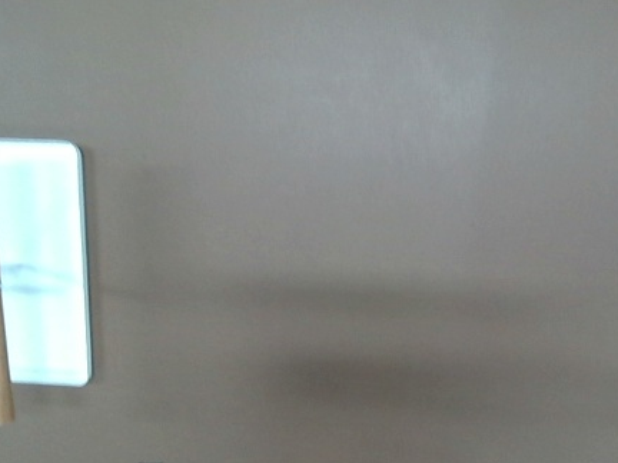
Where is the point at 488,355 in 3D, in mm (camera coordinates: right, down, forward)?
(175, 121, 519)

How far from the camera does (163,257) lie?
0.555 metres

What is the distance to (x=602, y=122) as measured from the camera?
48.2 cm

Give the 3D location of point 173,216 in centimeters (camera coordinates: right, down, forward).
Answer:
(-12.8, -1.3, 54.9)

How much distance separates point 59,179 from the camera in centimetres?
55.6

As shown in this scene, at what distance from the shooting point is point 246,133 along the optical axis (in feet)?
1.738

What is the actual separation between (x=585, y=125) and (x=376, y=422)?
34.7cm

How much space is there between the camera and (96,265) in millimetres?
566

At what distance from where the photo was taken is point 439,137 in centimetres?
50.4

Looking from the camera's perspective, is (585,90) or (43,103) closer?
(585,90)

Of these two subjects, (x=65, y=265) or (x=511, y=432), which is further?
(x=65, y=265)

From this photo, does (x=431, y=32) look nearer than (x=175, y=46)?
Yes

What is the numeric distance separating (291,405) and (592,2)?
46.8 cm

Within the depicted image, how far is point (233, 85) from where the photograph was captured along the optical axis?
20.72 inches

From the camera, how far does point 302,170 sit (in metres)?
0.526

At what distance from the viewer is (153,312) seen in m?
0.563

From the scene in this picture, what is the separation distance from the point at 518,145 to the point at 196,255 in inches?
12.61

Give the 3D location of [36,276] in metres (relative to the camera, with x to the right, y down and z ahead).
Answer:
(-0.266, 0.046, 0.571)

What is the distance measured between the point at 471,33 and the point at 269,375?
1.226ft

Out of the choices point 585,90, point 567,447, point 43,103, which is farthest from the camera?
point 43,103

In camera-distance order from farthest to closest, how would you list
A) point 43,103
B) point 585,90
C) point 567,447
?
point 43,103 > point 567,447 > point 585,90

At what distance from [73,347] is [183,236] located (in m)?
0.163

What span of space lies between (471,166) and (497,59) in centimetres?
9.7
